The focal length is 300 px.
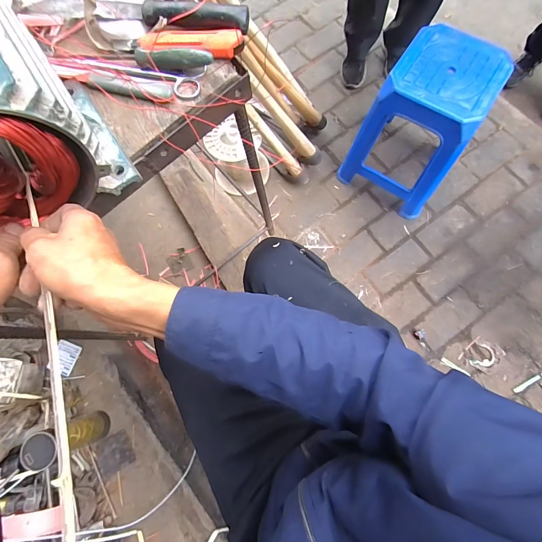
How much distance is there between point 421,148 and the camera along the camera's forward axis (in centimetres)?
133.7

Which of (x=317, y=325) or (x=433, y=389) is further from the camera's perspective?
(x=317, y=325)

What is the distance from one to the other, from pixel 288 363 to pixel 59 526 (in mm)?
750

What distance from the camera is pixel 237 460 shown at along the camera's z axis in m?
0.46

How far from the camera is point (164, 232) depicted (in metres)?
1.03

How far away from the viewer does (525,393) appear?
101.0 centimetres

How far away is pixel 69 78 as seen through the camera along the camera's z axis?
15.92 inches

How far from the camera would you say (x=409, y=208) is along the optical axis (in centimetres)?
114.2

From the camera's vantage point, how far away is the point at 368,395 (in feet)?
0.79

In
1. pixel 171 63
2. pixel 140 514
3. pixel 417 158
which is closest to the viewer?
pixel 171 63

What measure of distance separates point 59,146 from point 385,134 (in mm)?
1367

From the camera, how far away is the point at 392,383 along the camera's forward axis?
23.2cm

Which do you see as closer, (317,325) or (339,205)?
(317,325)

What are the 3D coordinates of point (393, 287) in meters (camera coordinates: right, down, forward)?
(0.452, 0.063, 1.122)

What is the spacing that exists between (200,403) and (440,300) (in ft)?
3.17

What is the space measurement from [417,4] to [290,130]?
2.377 feet

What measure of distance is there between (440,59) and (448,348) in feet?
2.96

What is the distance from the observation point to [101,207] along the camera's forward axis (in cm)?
39.1

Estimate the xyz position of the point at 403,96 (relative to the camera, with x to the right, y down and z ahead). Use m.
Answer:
(0.361, -0.475, 0.827)

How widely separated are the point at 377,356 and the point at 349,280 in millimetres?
922

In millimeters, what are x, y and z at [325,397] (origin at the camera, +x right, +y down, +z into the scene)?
(45, 105, 252)

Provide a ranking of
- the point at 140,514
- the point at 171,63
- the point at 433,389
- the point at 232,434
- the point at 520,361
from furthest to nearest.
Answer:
the point at 520,361 > the point at 140,514 > the point at 232,434 > the point at 171,63 > the point at 433,389

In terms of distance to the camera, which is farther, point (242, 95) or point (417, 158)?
point (417, 158)
